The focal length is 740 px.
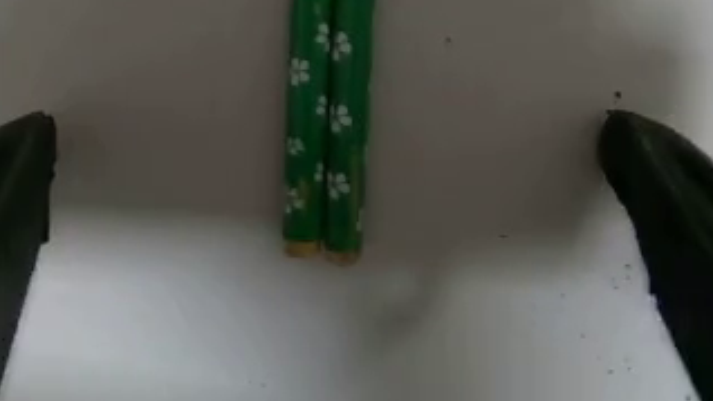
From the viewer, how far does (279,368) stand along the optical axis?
0.155 meters

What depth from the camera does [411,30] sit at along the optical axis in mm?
139

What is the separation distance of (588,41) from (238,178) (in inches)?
2.78

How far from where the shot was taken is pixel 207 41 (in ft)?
0.450

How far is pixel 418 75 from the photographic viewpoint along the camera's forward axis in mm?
141

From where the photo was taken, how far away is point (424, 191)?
0.146 meters

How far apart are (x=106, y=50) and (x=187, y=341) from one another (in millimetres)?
61

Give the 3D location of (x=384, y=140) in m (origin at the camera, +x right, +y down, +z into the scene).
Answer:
(0.005, -0.012, 0.143)

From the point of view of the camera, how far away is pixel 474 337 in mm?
155

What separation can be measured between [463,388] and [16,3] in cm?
11.7

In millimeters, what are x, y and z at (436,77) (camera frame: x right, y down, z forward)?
(15, -23, 142)

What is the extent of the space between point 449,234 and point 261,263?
0.037 m

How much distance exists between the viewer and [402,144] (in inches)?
5.66

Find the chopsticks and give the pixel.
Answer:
(326, 3)

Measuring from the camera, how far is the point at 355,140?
0.451ft
